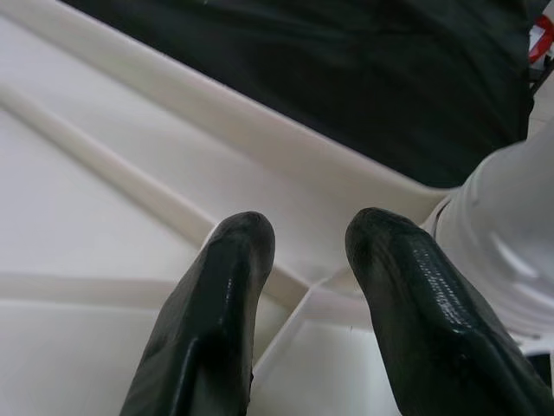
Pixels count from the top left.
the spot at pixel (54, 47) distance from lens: 0.19 metres
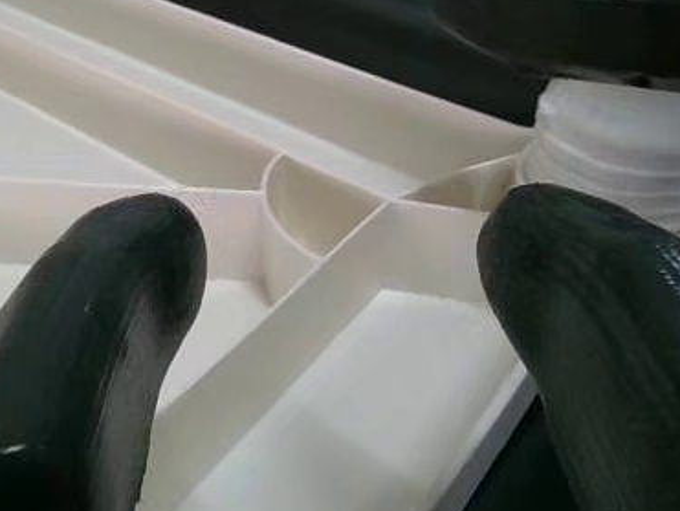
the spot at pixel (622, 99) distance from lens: 0.15 metres
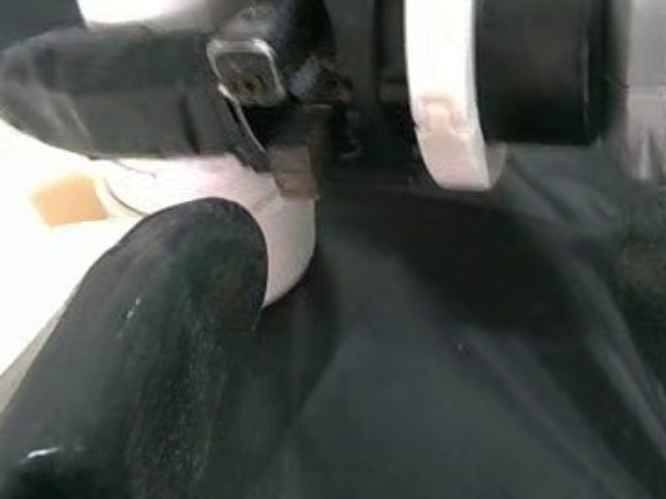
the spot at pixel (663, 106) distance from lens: 0.10 metres
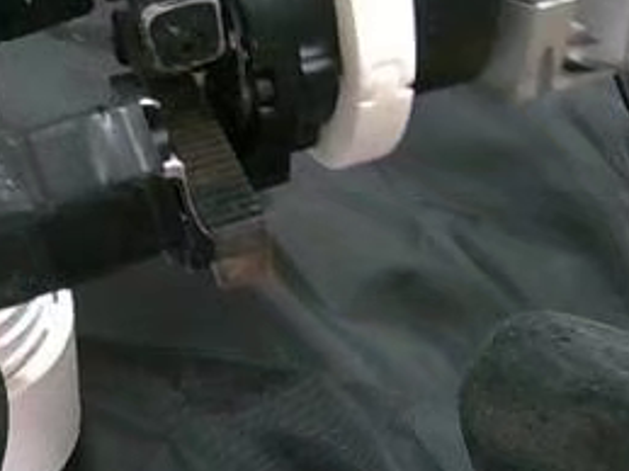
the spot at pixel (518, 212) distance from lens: 0.28 metres
